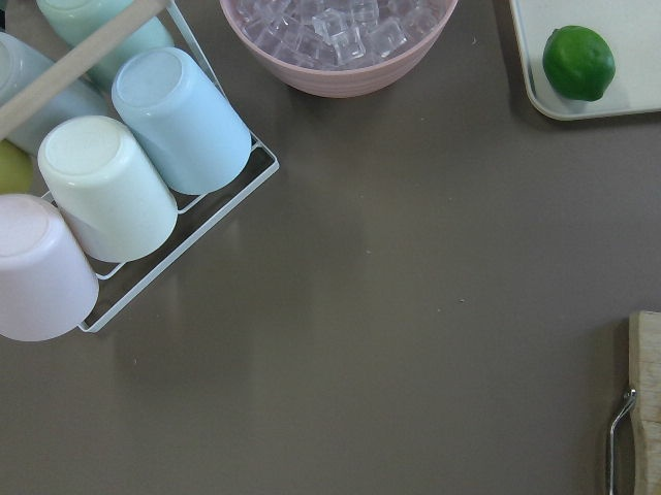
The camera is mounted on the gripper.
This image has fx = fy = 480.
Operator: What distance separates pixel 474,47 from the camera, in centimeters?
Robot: About 46.5 centimetres.
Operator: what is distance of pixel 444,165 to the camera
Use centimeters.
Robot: About 44.0 centimetres from the camera.
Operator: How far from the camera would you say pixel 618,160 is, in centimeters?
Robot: It's about 43.1 centimetres away.
